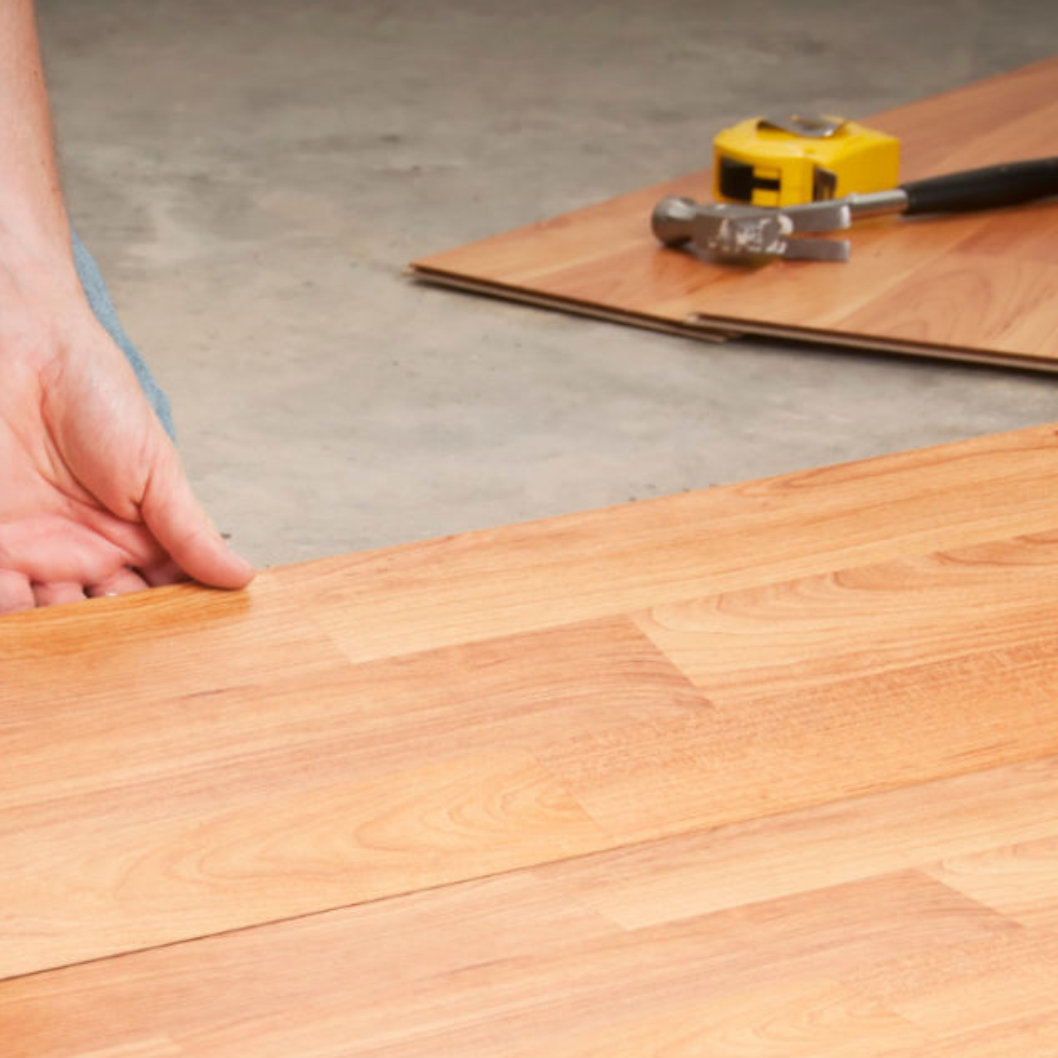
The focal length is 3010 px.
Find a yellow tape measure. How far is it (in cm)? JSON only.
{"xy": [800, 160], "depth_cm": 148.4}
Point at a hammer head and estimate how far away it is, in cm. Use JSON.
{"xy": [752, 230], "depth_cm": 143.3}
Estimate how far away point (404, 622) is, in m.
0.857
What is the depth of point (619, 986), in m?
0.723
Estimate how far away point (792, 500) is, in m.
0.909
